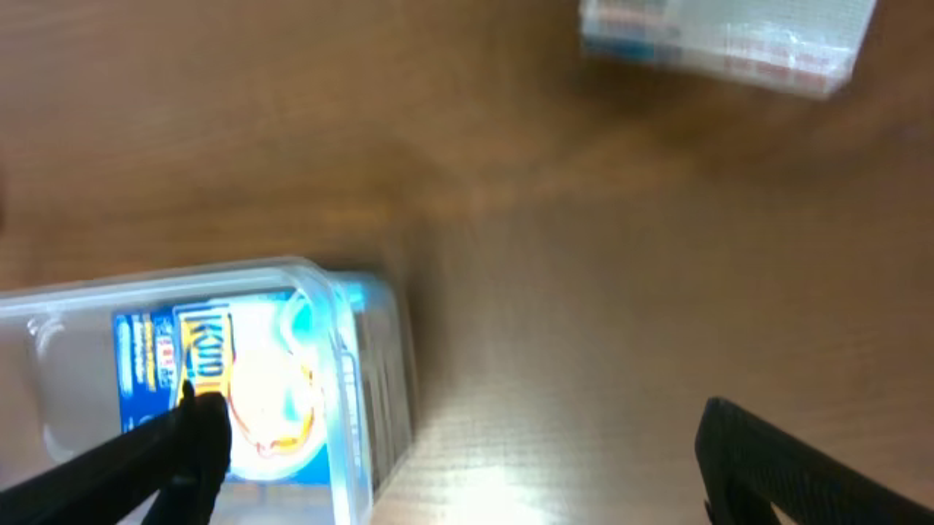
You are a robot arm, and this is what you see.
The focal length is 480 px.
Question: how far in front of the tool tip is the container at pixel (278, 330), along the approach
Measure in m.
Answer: Approximately 0.127 meters

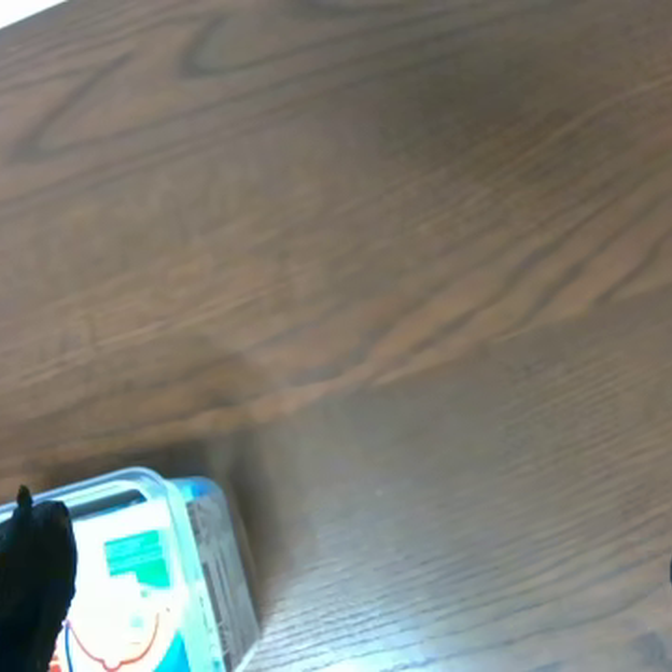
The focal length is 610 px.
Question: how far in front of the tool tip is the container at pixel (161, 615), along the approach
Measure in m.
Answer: Approximately 0.162 meters

